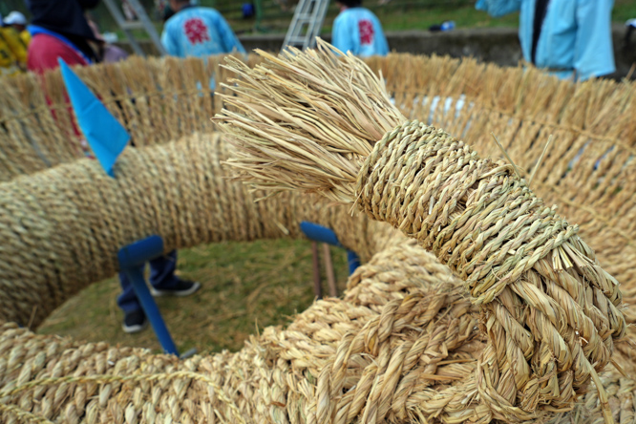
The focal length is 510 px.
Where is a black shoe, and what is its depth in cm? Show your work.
Pixel: (177, 289)
Edges: (151, 293), (201, 286)
Size in pixels = sqrt((201 - 151)^2 + (293 - 286)^2) = 50 px
Physical size: about 26.5 cm
Distance = focal length * physical size / size in pixels = 510 * 26.5 / 50 = 270.3 cm
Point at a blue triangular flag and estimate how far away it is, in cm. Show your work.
Pixel: (95, 120)
Edges: (60, 58), (113, 176)
Size in pixels = sqrt((113 - 60)^2 + (176 - 58)^2) = 129 px
Physical size: about 39.2 cm
Distance = focal length * physical size / size in pixels = 510 * 39.2 / 129 = 155.0 cm
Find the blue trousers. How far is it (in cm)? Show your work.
Pixel: (155, 280)
Edges: (117, 305), (177, 259)
Size in pixels = sqrt((177 - 117)^2 + (305 - 259)^2) = 76 px
Physical size: about 37.8 cm
Distance = focal length * physical size / size in pixels = 510 * 37.8 / 76 = 253.7 cm
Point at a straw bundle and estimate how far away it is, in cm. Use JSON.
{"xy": [445, 219], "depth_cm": 79.9}
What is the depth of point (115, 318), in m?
2.660
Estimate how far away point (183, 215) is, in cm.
168.6
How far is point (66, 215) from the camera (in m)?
1.477
